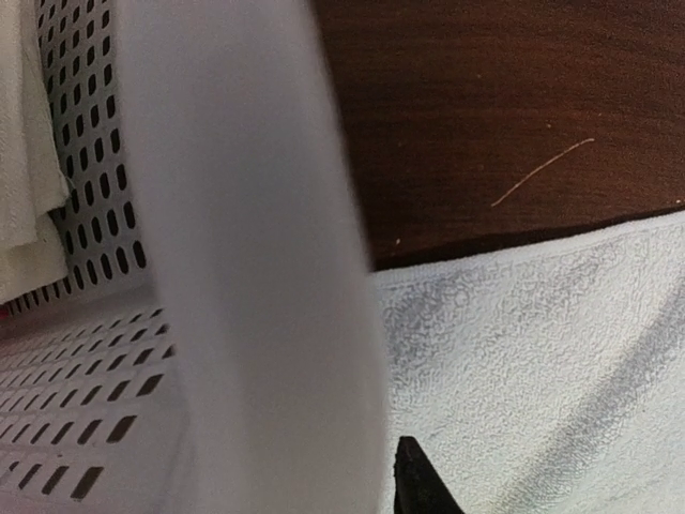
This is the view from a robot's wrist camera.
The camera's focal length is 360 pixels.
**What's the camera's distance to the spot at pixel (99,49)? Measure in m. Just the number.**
0.110

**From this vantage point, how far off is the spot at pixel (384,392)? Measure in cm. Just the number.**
13.5

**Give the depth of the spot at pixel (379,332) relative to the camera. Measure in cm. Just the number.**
13.1

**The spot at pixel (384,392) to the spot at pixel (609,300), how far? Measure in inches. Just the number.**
4.0

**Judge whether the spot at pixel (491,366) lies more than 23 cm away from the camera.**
No

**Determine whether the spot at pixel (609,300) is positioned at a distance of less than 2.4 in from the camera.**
No

